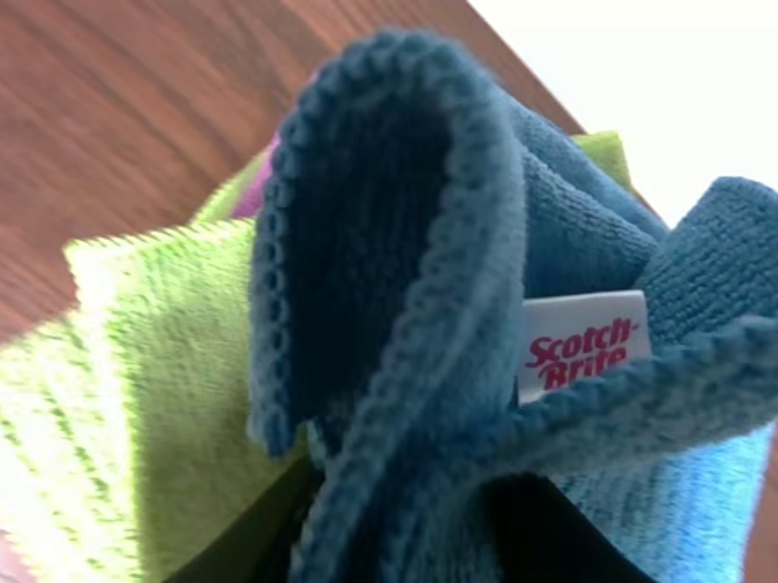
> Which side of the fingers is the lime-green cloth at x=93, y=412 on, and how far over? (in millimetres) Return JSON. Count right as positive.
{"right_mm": -56}
